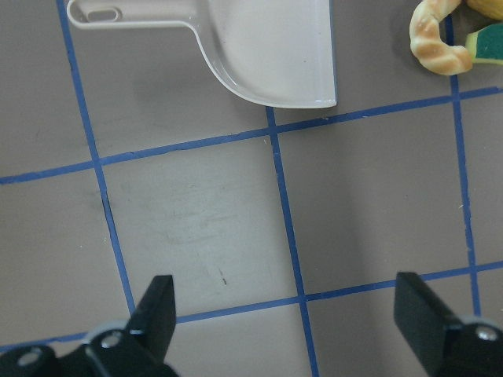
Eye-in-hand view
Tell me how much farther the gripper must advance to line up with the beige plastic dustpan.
0.336 metres forward.
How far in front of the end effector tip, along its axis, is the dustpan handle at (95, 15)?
0.261 metres in the pointing direction.
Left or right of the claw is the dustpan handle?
For the dustpan handle, it's left.
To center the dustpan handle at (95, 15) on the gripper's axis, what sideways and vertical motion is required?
It's 0.188 metres to the left and 0.169 metres up in the gripper's frame.
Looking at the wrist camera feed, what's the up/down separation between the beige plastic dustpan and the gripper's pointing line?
0.146 metres up.
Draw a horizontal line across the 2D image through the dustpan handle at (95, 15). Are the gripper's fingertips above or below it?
The gripper's fingertips appear below the dustpan handle at (95, 15) in the 2D image.
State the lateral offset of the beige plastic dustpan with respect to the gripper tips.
Estimate: 0.006 metres to the left.
